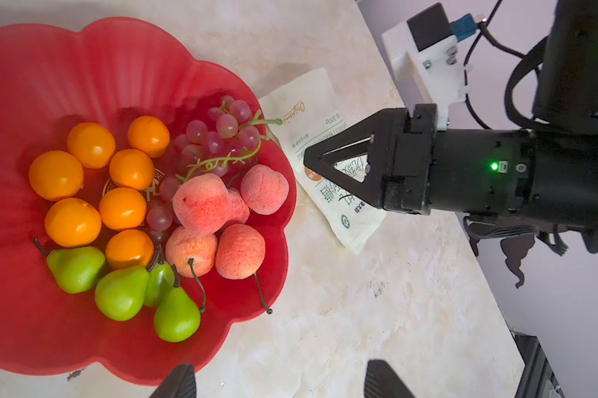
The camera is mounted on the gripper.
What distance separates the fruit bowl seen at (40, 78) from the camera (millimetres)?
214 millimetres
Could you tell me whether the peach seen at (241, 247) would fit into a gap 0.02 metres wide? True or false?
false
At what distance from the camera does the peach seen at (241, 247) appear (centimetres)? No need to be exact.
24 centimetres
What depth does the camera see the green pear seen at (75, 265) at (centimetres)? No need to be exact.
20 centimetres
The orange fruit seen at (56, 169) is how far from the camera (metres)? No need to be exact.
0.21 metres
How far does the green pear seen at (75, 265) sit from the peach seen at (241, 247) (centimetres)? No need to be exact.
11 centimetres
